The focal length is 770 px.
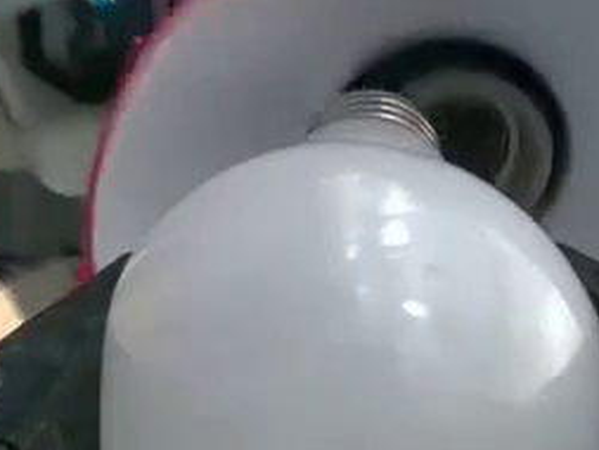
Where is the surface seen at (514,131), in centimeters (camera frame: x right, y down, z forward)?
(4.5, -2.0, 16.4)

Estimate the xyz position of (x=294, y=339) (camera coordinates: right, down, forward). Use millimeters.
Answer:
(-1, 11, 75)

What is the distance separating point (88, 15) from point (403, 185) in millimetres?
2271

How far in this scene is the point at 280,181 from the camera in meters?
0.085

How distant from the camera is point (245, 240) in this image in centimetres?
8.0

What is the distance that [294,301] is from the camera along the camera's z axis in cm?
7.7

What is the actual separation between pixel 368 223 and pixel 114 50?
2281mm

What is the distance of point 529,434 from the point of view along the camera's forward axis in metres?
0.076

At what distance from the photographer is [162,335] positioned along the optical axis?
0.078 meters

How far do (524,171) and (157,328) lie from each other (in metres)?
0.107

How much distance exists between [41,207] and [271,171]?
18.94 inches

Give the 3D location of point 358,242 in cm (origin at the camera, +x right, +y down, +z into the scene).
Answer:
(0.6, 0.2, 7.9)

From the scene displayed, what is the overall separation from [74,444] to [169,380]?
0.016 metres

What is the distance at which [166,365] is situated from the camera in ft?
0.253

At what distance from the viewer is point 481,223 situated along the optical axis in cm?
8.4

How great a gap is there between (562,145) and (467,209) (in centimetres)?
8.7

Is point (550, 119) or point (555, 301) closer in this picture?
point (555, 301)

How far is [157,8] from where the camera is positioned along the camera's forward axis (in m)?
2.173

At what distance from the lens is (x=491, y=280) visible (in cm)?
8.0

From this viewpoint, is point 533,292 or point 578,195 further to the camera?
point 578,195
